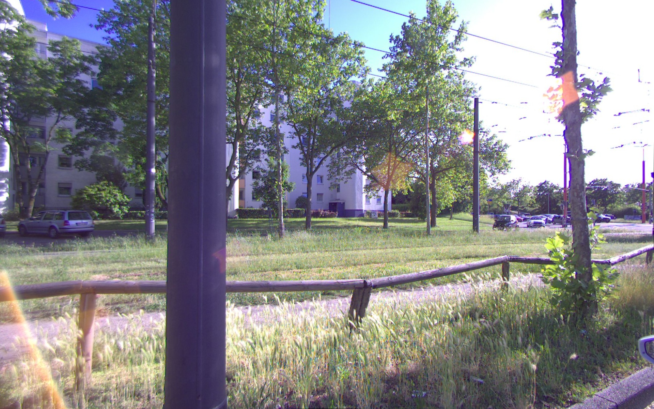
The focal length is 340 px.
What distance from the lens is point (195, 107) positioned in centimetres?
183

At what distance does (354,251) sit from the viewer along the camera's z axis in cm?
1000

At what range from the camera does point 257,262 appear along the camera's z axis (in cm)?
817

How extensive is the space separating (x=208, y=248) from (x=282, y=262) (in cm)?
364

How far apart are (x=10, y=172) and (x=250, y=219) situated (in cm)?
2246

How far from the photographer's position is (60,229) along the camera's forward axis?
17.3m

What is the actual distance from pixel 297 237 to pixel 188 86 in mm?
13503

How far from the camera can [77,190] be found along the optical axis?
106 feet

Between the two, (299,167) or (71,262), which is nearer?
(71,262)

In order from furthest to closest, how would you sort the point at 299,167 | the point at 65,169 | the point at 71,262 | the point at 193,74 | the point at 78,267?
1. the point at 299,167
2. the point at 65,169
3. the point at 71,262
4. the point at 78,267
5. the point at 193,74

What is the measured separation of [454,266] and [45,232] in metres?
22.3

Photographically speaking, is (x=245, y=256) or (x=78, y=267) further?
(x=245, y=256)

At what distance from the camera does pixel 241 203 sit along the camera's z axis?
4574 cm

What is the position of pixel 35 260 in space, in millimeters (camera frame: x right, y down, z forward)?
(-7594, 1321, 8650)

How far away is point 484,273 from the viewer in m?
7.53

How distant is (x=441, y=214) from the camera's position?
189 feet

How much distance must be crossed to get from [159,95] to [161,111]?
91 mm

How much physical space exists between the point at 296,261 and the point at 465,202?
2651 inches

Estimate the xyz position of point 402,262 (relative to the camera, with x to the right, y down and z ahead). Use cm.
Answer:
(190, 139, 880)

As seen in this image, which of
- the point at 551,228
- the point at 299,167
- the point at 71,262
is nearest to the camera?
the point at 551,228

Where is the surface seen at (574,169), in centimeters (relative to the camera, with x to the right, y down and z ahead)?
(314, -47, 430)

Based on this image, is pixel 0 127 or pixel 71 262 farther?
pixel 0 127

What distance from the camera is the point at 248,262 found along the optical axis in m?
8.08
